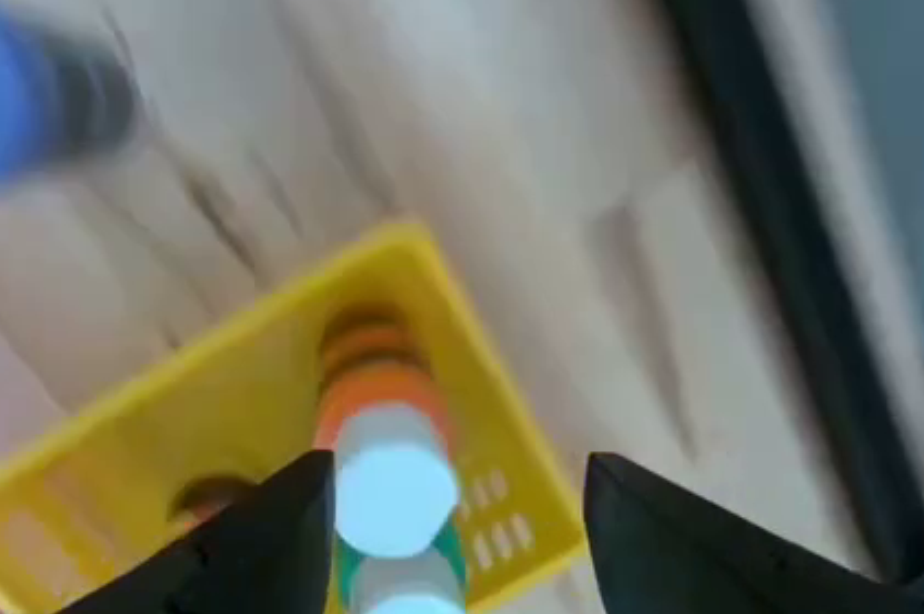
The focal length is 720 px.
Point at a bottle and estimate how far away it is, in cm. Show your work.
Location: (382, 413)
Edges: (316, 443), (449, 424)
Size in the image = sqrt((449 - 316)**2 + (443 - 424)**2) = 134 px
Real size ~ 3.0 cm
Distance = focal length * real size / size in the image = 720 * 3.0 / 134 = 16.1 cm
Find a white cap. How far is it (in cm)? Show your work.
Location: (398, 479)
Edges: (397, 404), (397, 555)
Size in the image = 555 - 404 = 151 px
Real size ~ 3.1 cm
Distance = focal length * real size / size in the image = 720 * 3.1 / 151 = 14.8 cm
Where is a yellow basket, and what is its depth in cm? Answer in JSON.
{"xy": [60, 518], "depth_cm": 22.1}
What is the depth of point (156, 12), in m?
0.20
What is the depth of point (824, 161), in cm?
22.3
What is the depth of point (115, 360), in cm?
23.4
